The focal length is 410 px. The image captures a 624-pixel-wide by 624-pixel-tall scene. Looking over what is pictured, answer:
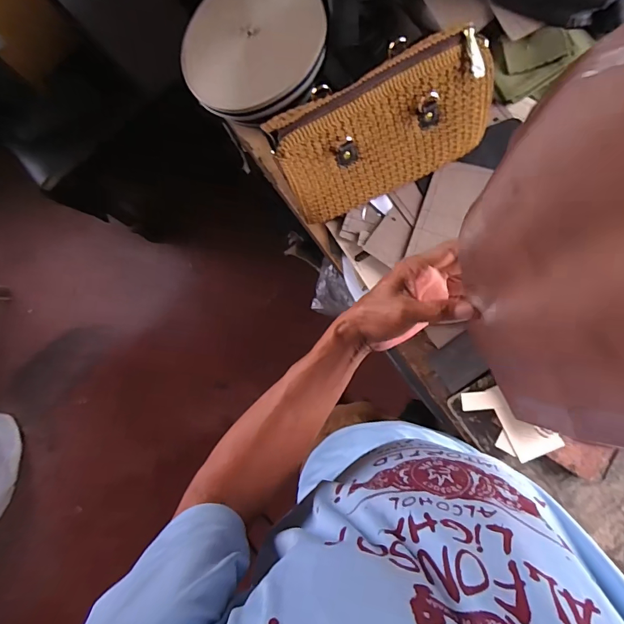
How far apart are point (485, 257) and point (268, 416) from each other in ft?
0.801

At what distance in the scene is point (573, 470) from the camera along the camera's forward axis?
0.537m

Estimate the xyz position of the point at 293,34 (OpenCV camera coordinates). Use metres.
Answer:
(-0.029, -0.438, 0.657)

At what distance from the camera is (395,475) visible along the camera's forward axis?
367mm

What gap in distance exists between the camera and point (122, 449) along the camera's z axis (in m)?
1.812

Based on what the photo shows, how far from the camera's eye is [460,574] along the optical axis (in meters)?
0.260

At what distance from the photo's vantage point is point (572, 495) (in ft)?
1.822

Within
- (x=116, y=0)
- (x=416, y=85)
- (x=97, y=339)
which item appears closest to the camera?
(x=416, y=85)

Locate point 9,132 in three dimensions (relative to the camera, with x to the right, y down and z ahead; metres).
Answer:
(-0.834, -0.497, 1.168)

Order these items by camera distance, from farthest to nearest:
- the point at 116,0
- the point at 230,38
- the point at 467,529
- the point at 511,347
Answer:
the point at 116,0 > the point at 230,38 > the point at 511,347 > the point at 467,529

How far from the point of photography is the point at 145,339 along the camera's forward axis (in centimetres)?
180.0

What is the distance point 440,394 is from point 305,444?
0.285 meters

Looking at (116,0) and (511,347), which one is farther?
(116,0)

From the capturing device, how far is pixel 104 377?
1746 mm

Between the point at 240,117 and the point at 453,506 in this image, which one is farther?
the point at 240,117

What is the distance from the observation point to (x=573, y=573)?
27.7 centimetres

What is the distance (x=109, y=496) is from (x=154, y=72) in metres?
1.643

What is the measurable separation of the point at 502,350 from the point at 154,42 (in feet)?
3.959

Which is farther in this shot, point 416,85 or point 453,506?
point 416,85

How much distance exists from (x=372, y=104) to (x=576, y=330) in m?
0.354

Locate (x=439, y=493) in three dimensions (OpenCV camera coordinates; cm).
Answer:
(10.4, 14.8, 33.6)

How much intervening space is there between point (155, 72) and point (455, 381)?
45.37 inches

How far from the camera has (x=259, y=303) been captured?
186.6cm
